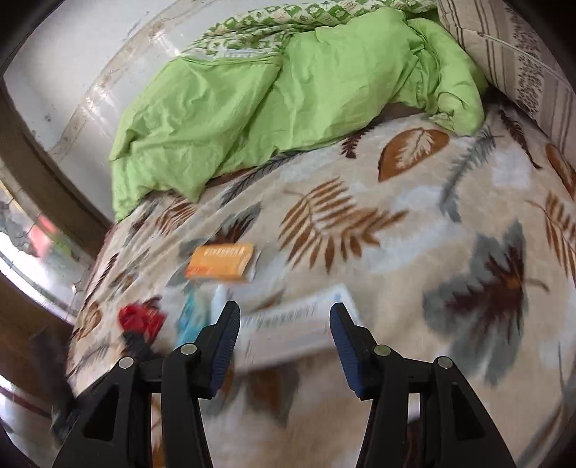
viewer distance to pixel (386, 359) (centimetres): 7.0
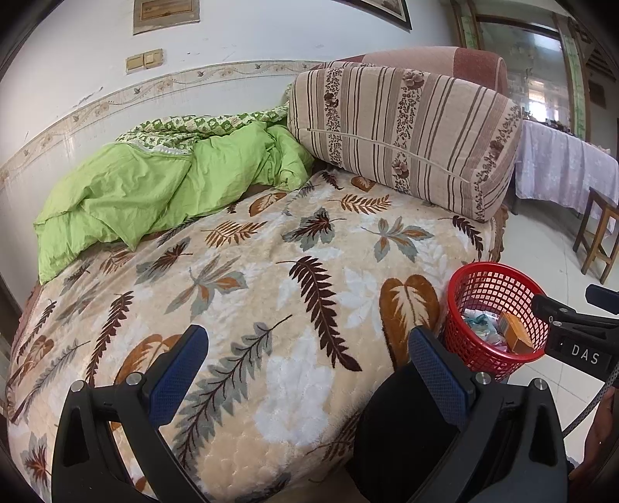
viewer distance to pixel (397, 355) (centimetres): 26.4
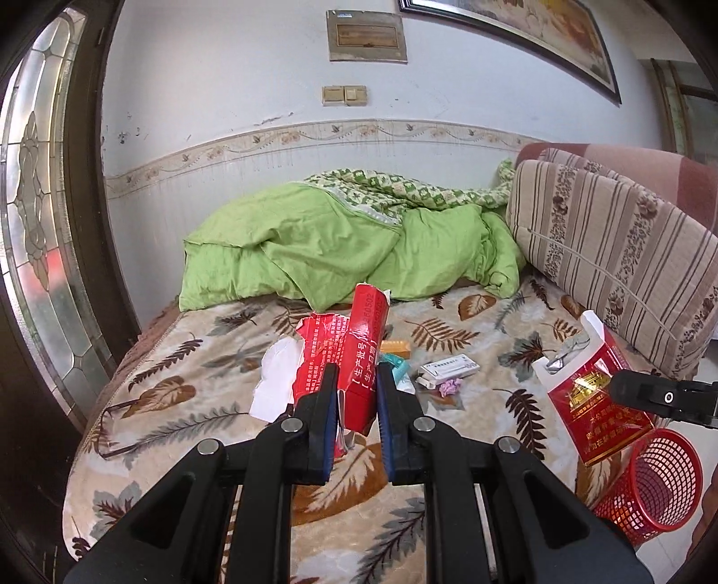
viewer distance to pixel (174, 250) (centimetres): 93.7
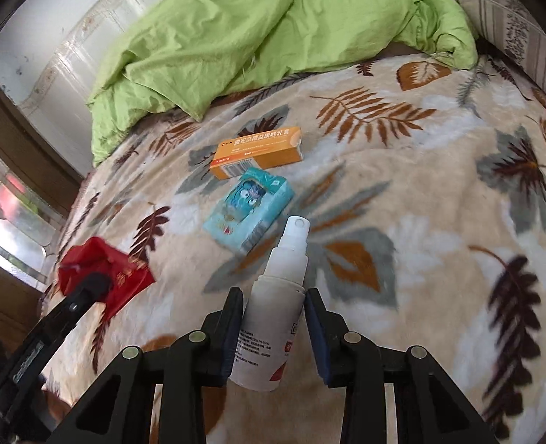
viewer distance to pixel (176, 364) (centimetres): 6.1
